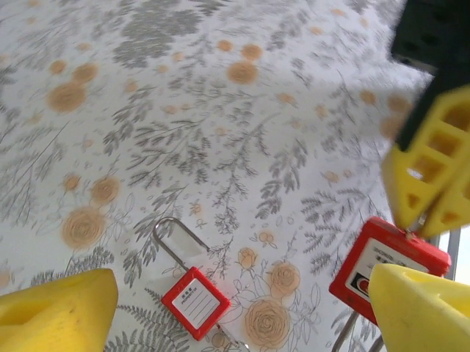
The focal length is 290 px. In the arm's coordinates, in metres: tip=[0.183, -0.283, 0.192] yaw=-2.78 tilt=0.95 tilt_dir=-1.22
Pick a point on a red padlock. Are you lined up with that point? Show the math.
Red padlock: at (380, 242)
Where the gripper would land if it went straight down: (238, 311)
Offset right in the image: about 0.067 m
Offset up in the image: about 0.022 m
Image right, in the arm's axes = (cos(yaw), sin(yaw)) = (cos(-2.78), sin(-2.78)) = (-0.935, -0.354)
Image up, in the arm's axes = (-sin(yaw), cos(yaw)) = (0.354, -0.935)
Move = offset right * image right + offset up * image up = 0.067 * (-0.935, -0.354) + 0.022 * (0.354, -0.935) = (-0.055, -0.044) m
Target = tip + move = (0.183, -0.283) + (-0.055, -0.044) = (0.128, -0.327) m
Length of the move = sqrt((-0.055)^2 + (-0.044)^2) = 0.070 m
Lined up (within 0.02 m)? 0.070 >= 0.02, so no
